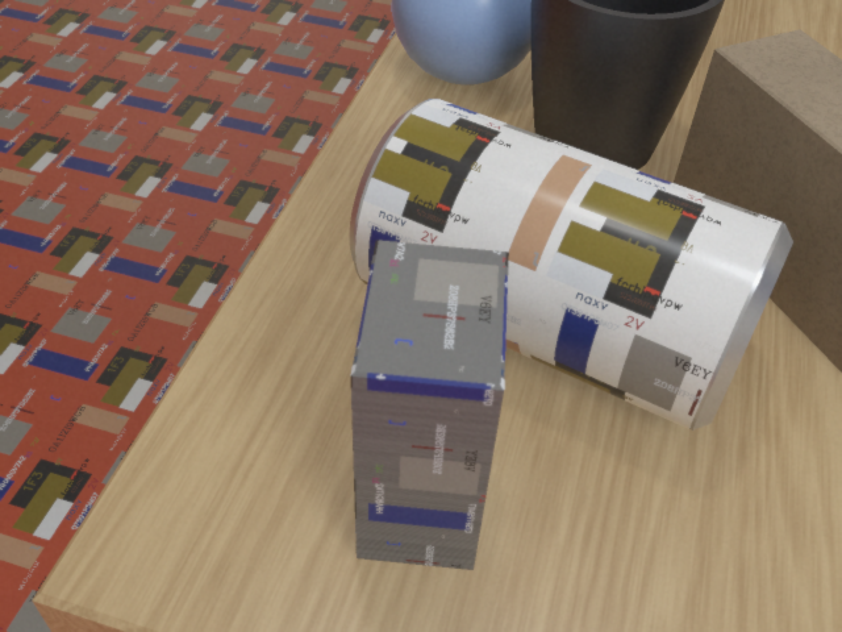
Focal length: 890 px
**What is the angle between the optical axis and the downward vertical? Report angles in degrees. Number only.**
43

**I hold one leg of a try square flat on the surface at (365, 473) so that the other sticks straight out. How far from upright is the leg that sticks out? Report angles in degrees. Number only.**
90

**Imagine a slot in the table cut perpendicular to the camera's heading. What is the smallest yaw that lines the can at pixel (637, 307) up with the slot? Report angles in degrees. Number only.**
30

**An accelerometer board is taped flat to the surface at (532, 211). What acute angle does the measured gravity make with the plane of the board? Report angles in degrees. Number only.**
58

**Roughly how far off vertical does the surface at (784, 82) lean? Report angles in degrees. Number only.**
90

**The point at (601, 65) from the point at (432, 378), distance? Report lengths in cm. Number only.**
17.8

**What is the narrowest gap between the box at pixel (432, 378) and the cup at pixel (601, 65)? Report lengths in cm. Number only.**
13.1

